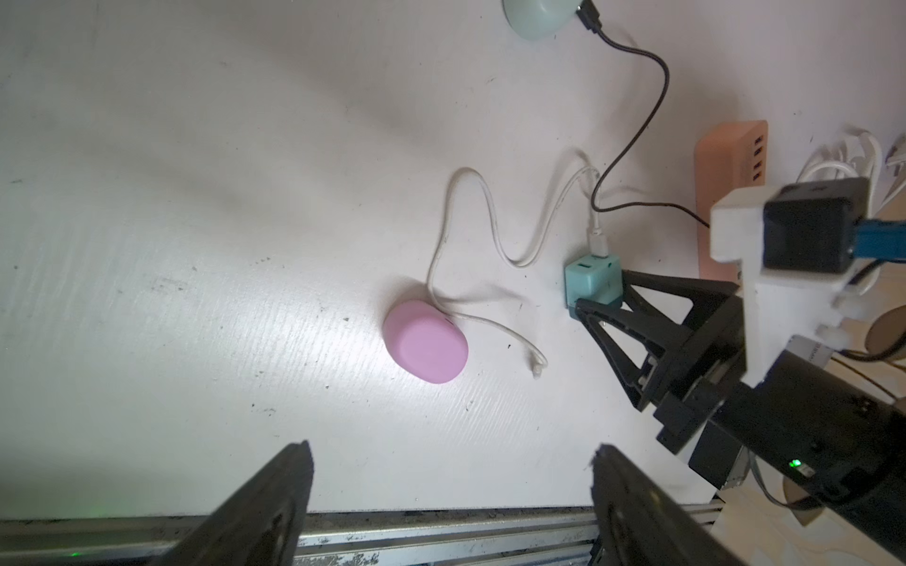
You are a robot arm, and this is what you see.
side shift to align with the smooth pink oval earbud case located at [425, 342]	1.6cm to the left
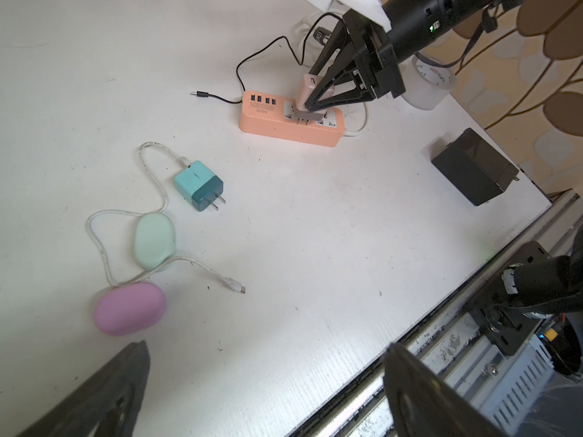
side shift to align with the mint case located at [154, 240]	11.6cm to the left
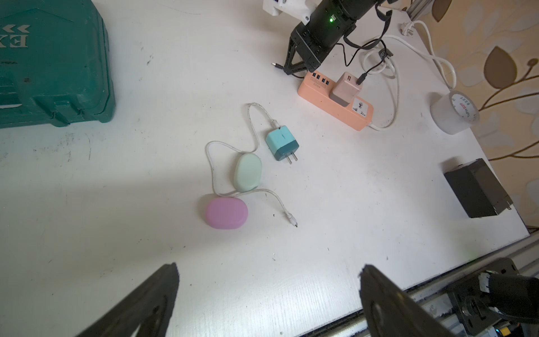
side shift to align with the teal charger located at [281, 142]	2.3cm to the right
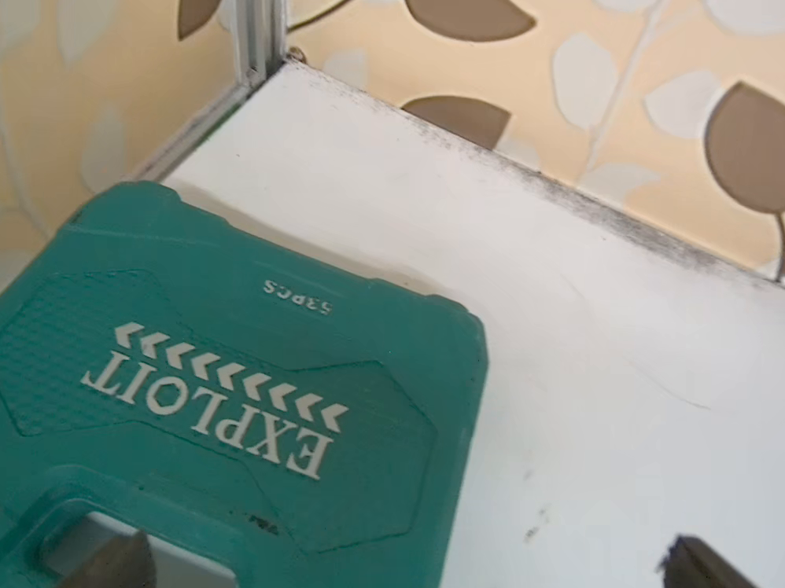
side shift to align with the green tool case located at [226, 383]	8.6cm to the left
